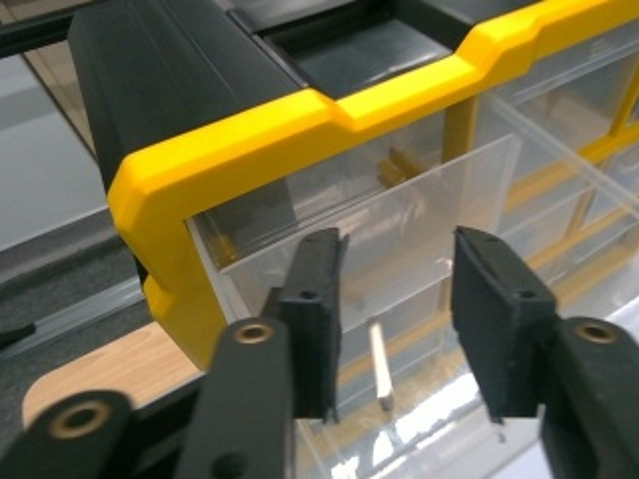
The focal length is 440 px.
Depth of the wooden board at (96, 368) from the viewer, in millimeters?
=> I'd estimate 464 millimeters.
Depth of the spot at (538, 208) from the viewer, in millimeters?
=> I'd estimate 158 millimeters.
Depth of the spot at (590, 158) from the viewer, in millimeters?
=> I'd estimate 249 millimeters.
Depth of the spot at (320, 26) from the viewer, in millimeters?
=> I'd estimate 179 millimeters.
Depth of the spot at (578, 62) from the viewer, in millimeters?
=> I'd estimate 172 millimeters.
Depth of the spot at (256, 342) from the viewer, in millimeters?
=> I'd estimate 70 millimeters.
